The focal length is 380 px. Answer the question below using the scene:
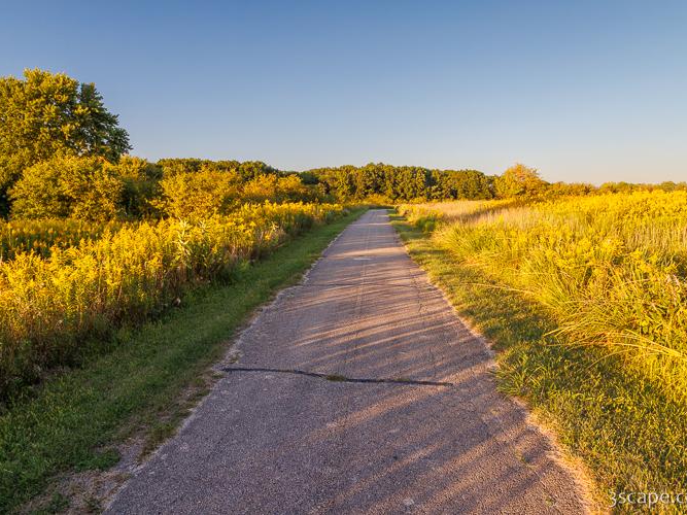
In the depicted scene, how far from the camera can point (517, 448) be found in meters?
2.93

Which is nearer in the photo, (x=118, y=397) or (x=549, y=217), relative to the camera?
(x=118, y=397)

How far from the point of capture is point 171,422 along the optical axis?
3284 mm

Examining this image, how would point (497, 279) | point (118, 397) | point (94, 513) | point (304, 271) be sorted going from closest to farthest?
1. point (94, 513)
2. point (118, 397)
3. point (497, 279)
4. point (304, 271)

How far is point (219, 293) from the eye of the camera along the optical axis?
26.1ft

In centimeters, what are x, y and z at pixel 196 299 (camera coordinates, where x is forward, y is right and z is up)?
(729, -284, -80)

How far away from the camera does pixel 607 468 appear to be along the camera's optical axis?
2638 mm

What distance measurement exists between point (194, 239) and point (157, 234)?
1.20m

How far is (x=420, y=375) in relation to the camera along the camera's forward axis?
418 centimetres

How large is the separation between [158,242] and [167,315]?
2.06 meters

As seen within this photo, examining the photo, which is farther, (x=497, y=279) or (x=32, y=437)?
(x=497, y=279)

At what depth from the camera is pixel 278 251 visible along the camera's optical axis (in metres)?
14.4

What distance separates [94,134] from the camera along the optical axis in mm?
28490

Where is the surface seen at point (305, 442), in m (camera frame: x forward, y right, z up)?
(2.97, -0.30, -1.44)

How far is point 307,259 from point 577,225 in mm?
7637

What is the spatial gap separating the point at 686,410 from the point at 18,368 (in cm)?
644

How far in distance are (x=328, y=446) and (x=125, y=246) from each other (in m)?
5.90

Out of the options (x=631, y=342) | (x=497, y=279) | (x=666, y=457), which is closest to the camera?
(x=666, y=457)

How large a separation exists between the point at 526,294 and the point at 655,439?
4525mm

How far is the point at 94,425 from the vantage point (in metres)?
3.20

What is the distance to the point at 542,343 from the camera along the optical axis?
16.1 feet

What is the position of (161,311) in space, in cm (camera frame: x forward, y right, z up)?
(639, -309, -92)

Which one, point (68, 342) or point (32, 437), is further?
point (68, 342)
